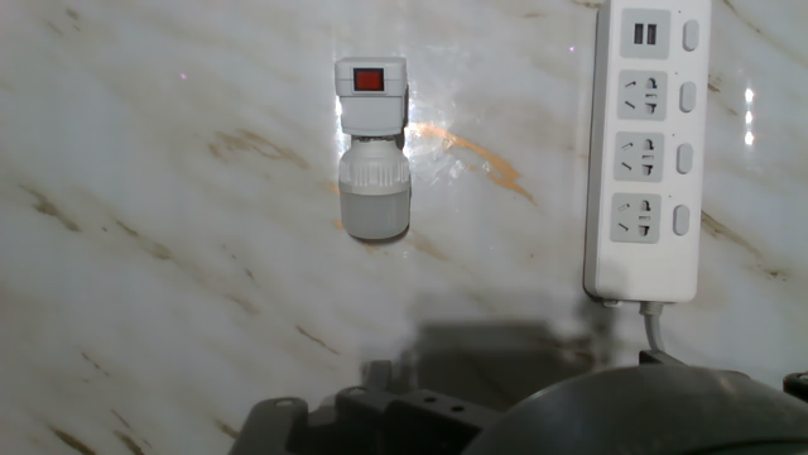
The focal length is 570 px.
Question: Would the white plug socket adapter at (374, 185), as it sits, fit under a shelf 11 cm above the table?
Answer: yes

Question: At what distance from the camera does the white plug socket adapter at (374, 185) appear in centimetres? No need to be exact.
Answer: 37 cm

